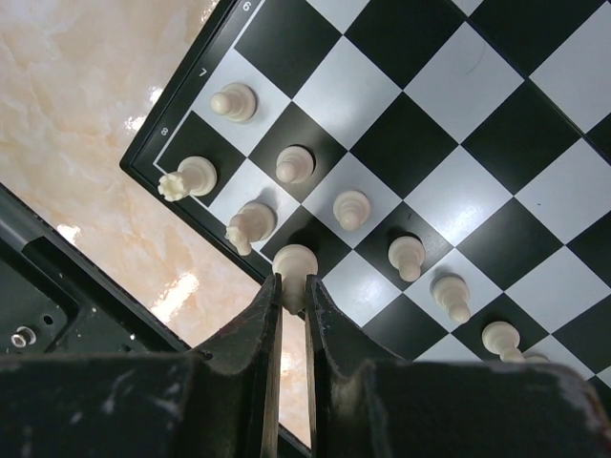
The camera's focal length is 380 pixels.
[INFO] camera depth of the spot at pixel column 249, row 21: 14.7 cm.
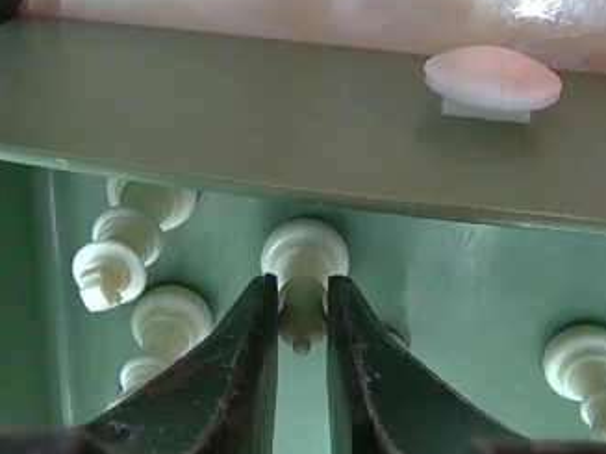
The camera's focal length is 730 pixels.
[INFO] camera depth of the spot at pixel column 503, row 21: 14.3 cm.
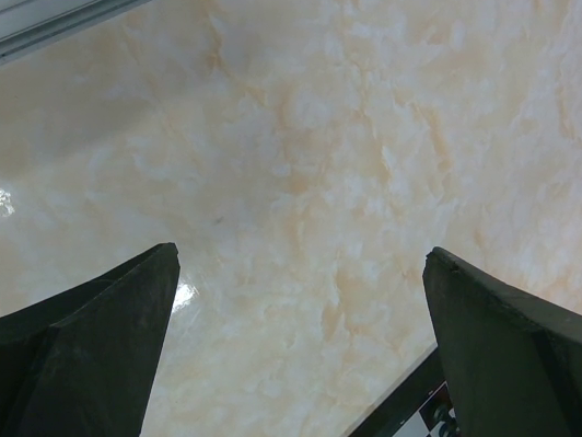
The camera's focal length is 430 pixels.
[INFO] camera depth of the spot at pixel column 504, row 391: 9.0 cm.
